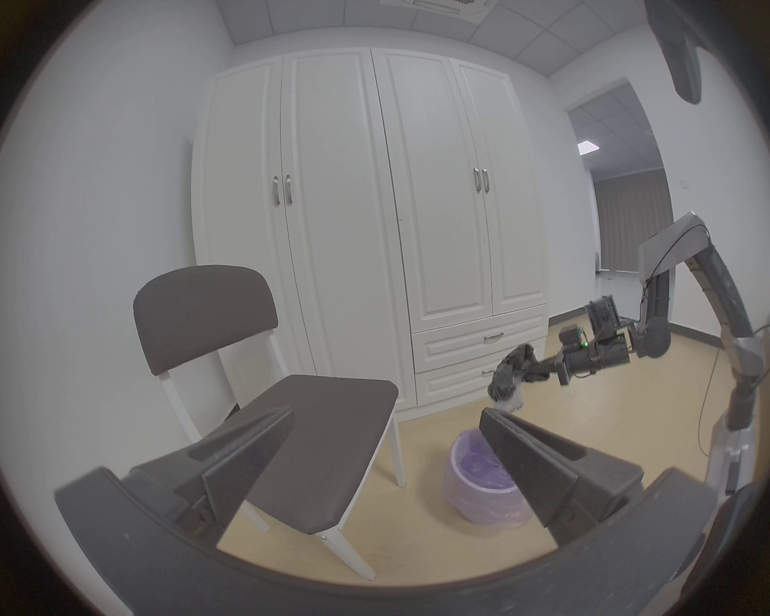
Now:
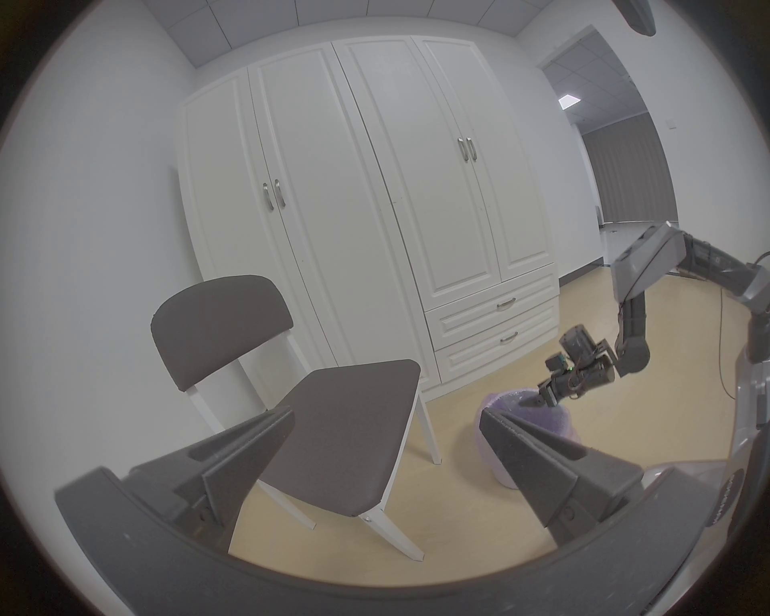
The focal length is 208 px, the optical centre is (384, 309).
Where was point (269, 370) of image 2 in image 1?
[246, 365]
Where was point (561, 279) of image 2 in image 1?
[550, 319]
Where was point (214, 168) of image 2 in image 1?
[229, 151]
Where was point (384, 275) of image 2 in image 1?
[377, 291]
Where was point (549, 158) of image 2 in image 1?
[559, 200]
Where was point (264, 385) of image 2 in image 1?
[238, 379]
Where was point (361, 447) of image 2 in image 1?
[326, 465]
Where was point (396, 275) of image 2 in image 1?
[389, 292]
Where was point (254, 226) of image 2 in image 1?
[257, 218]
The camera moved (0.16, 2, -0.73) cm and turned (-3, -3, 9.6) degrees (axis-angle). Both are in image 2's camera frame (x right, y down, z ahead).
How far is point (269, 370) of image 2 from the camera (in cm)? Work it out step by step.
Same point in image 1: (246, 365)
Lens distortion: too large to triangulate
Estimated depth ≈ 77.8 cm
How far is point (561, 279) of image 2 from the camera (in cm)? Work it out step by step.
Same point in image 1: (550, 319)
Lens distortion: too large to triangulate
Estimated depth ≈ 156.5 cm
